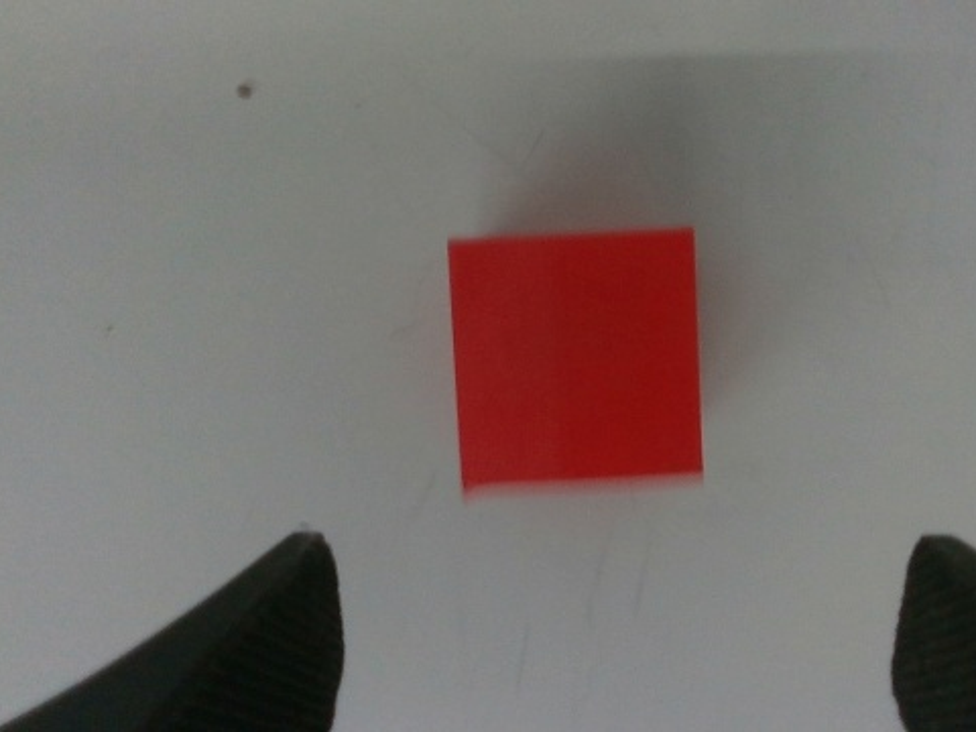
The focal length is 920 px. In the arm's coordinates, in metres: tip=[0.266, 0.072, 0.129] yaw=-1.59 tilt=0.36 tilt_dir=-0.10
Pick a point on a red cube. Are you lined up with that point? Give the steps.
Red cube: pixel (576, 360)
Spot straight below the gripper: (575, 498)
Gap right in the picture ≈ -0.002 m
Gap up in the picture ≈ 0.034 m
Picture right, in the arm's axes = (cos(yaw), sin(yaw)) = (cos(-1.59), sin(-1.59)) = (-0.019, -1.000)
Picture up, in the arm's axes = (-sin(yaw), cos(yaw)) = (1.000, -0.019)
Move = gap right · picture right + gap up · picture up = -0.002 · (-0.019, -1.000) + 0.034 · (1.000, -0.019) = (0.034, 0.001) m
Target = tip + move = (0.266, 0.072) + (0.034, 0.001) = (0.300, 0.073) m
Distance to move = √(0.034² + 0.001²) = 0.034 m
Lined up (within 0.02 m)? 0.034 ≥ 0.02, so no
